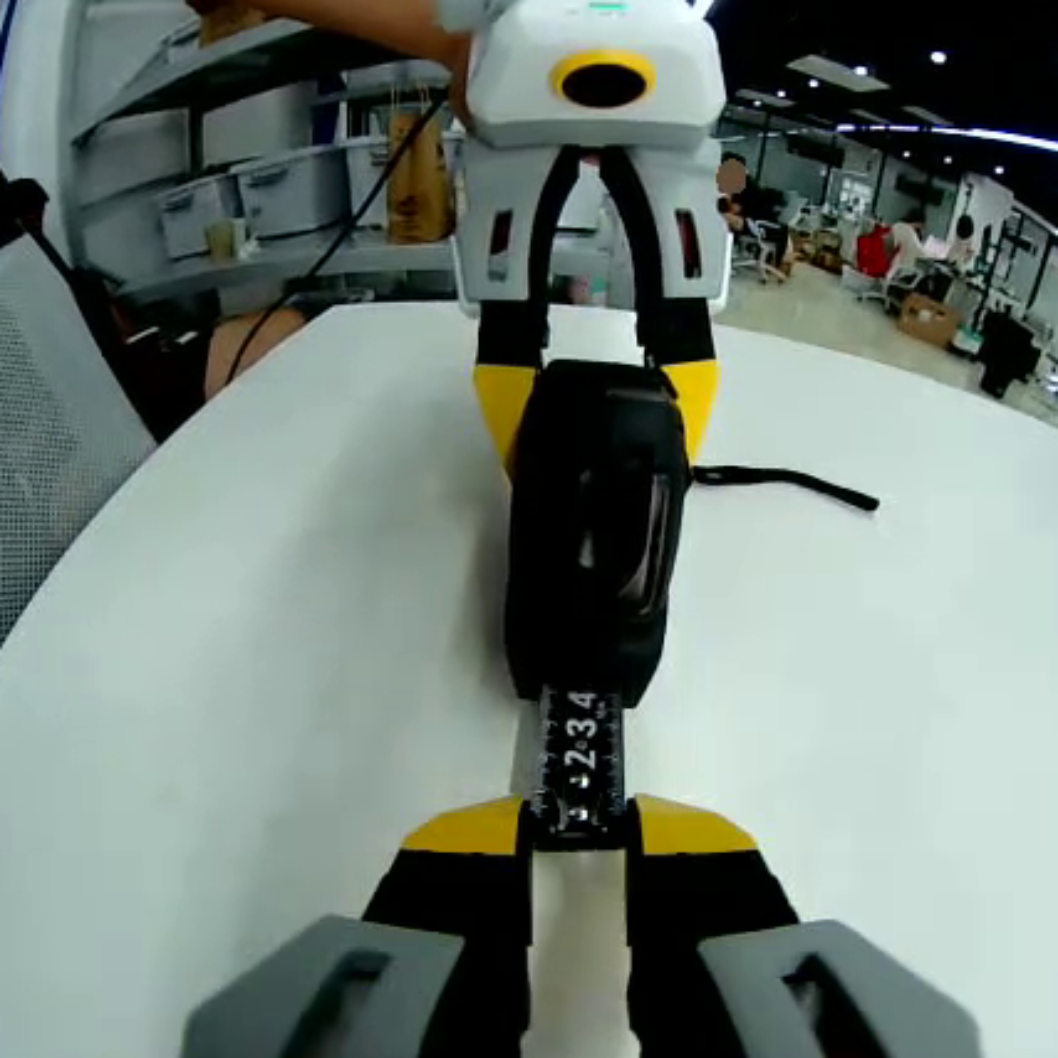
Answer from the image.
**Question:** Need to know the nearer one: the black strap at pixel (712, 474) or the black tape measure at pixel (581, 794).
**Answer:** Between the black strap at pixel (712, 474) and the black tape measure at pixel (581, 794), the one that comes first in depth is the black tape measure.

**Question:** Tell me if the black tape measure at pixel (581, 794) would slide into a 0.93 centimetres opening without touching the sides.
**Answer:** nope

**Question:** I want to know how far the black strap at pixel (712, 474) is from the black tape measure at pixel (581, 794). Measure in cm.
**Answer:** A straight line from the black strap at pixel (712, 474) to the black tape measure at pixel (581, 794) would be 17.9 centimetres long.

